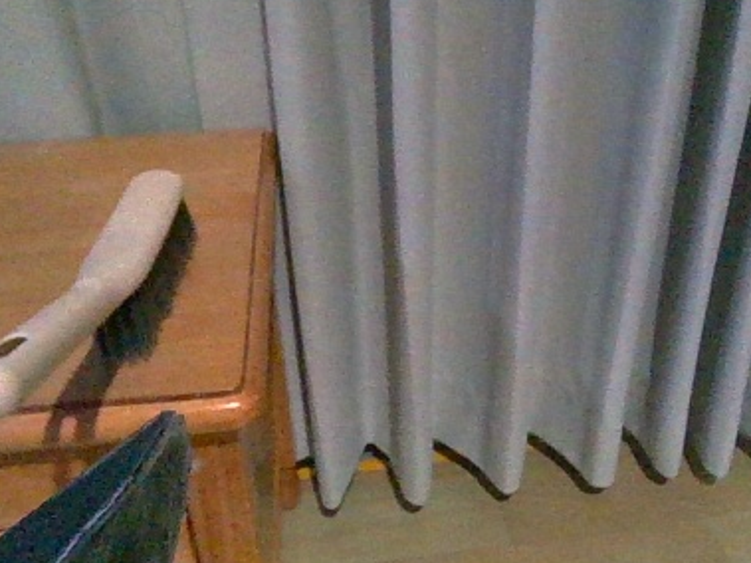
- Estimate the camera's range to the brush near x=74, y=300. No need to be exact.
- ~15 inches.
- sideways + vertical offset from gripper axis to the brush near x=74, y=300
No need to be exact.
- Left 7 inches, down 5 inches.
